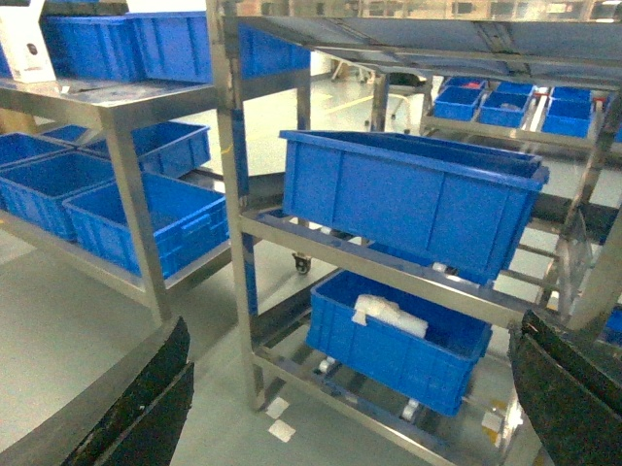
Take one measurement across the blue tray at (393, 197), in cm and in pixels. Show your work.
Actual span ≈ 45.3 cm
Endpoints: (286, 180), (528, 220)
Apparent span = √((528 - 286)² + (220 - 180)²) = 245 px
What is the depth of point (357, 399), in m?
0.94
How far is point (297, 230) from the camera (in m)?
0.79
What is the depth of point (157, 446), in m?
0.08
